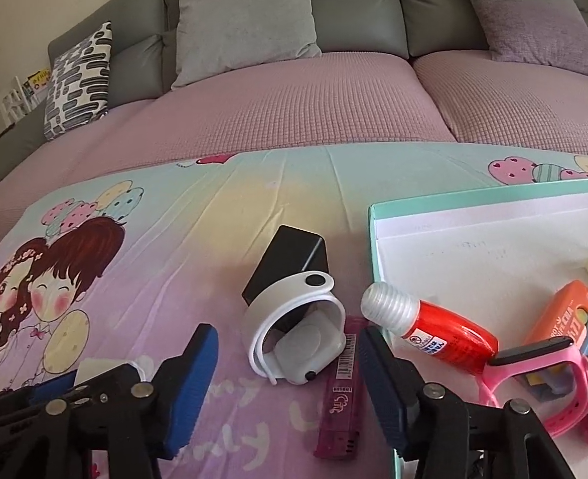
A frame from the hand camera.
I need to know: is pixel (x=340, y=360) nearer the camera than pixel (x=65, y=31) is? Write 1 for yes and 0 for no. 1
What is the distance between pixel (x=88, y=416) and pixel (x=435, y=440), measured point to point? ~9.2 centimeters
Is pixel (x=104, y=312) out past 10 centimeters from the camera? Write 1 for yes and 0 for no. 1
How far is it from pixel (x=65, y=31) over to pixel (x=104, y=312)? Close to 176.5 centimeters.
